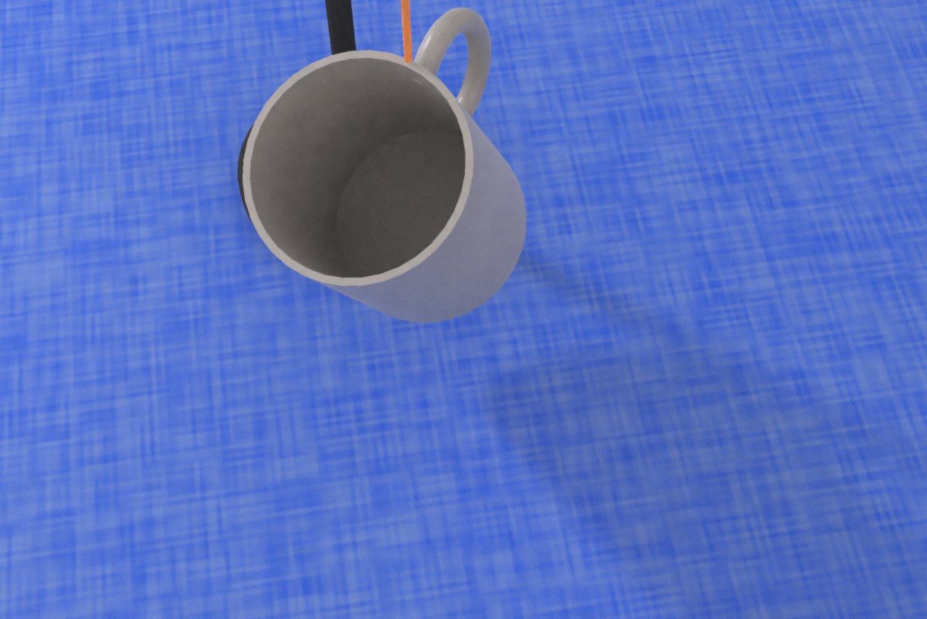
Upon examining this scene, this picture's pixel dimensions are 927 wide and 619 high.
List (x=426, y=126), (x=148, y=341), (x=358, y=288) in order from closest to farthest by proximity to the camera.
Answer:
(x=358, y=288), (x=426, y=126), (x=148, y=341)

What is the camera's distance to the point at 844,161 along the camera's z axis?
2.354 feet

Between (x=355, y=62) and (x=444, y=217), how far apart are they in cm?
11.0

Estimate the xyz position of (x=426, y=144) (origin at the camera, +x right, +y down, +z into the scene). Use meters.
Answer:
(-0.017, -0.074, 0.622)

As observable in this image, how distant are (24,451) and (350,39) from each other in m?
0.240

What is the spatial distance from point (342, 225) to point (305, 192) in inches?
1.74

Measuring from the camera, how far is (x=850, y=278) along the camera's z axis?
0.680 metres

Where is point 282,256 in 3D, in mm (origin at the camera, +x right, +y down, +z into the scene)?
(-68, -20, 516)

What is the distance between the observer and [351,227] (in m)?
0.625

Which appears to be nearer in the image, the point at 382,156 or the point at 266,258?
the point at 382,156

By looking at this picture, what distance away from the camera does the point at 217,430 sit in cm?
63.7

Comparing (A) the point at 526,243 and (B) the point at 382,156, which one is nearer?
(B) the point at 382,156

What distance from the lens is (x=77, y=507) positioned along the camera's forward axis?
61.7cm

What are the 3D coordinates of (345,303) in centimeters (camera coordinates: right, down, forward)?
(-5.7, -0.3, 67.3)

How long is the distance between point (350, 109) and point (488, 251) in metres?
0.084

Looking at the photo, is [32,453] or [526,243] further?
[526,243]

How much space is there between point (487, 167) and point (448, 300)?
0.225 feet

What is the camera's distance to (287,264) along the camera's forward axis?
0.515m

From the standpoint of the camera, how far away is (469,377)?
65.1 centimetres

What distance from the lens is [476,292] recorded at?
23.11 inches

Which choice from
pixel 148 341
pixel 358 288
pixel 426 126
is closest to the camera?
pixel 358 288

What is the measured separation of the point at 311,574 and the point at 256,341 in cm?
12.2

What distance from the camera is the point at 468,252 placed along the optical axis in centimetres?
53.7
